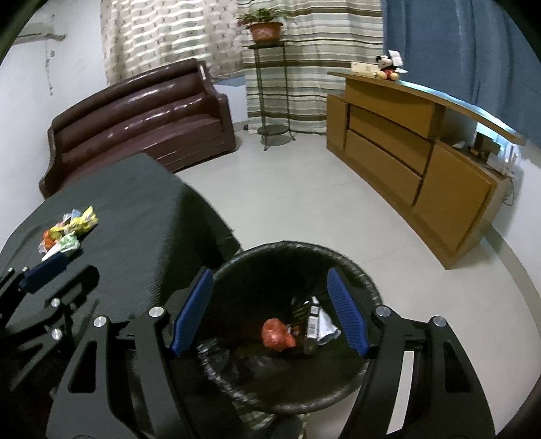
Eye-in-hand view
What distance is the crumpled red bag at (277, 334) from the camera at?
261 mm.
Is the spot at pixel (251, 289) more in the foreground than the black-lined trash bin at (356, 269)? (yes/no)
No.
Which is the more faraway one, the spot at pixel (186, 133) or the dark box at (309, 324)?
The spot at pixel (186, 133).
I'd like to know the distance between the black-lined trash bin at (356, 269) and the crumpled red bag at (277, 334).
142 mm.
Say how far the spot at pixel (251, 289) is from the dark box at (309, 324).
105 mm.
What's the distance to the spot at pixel (132, 80) from the camera position?
1333 mm.
